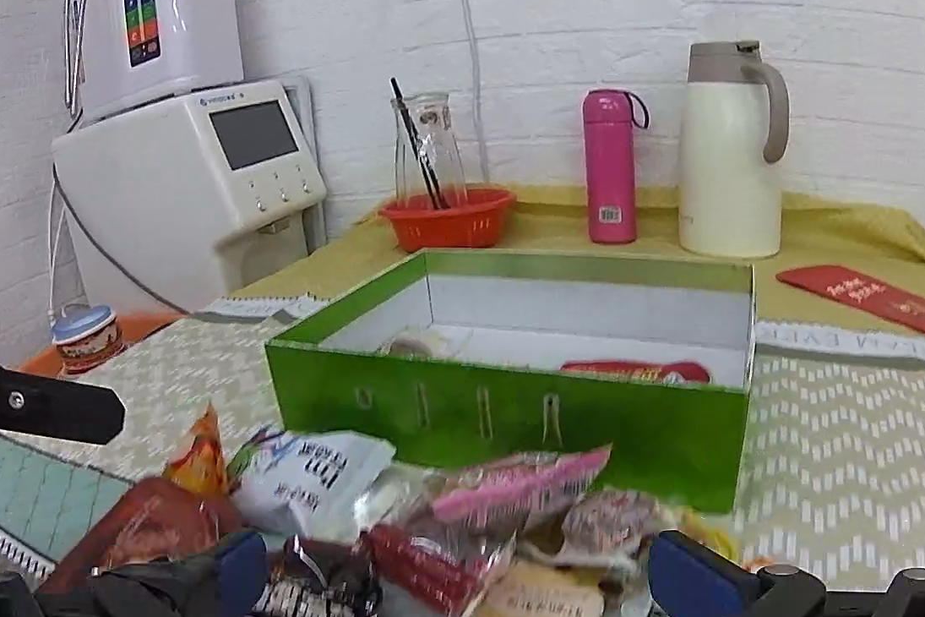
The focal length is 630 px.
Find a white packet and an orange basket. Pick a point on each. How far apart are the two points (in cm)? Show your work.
White packet: at (300, 483), depth ≈ 31.4 cm
Orange basket: at (474, 224), depth ≈ 77.5 cm
Difference in the image plane ≈ 26.6 cm
Depth difference = 77.5 - 31.4 = 46.1 cm
Straight-line distance = √(difference in the image plane² + depth difference²) = √(26.6² + 46.1²) = 53.2 cm
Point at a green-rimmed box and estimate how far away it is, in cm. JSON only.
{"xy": [516, 315], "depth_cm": 52.6}
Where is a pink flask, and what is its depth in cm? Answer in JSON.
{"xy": [610, 109], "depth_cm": 72.3}
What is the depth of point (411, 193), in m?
0.806
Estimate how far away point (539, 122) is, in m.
0.835
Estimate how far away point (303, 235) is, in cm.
105.0
